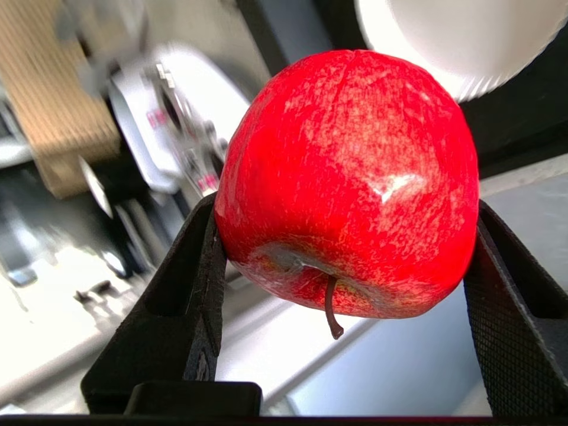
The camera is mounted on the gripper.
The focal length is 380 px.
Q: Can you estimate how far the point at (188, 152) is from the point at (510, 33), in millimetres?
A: The distance is about 272 millimetres.
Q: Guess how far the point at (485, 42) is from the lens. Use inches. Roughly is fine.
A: The camera is 7 inches from the point at (485, 42).
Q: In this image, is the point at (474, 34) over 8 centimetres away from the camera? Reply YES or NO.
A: YES
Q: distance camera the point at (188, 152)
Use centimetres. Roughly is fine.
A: Around 36 centimetres.
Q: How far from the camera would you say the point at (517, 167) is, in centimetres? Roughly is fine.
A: I'd estimate 18 centimetres.
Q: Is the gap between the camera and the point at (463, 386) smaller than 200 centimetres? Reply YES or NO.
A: YES
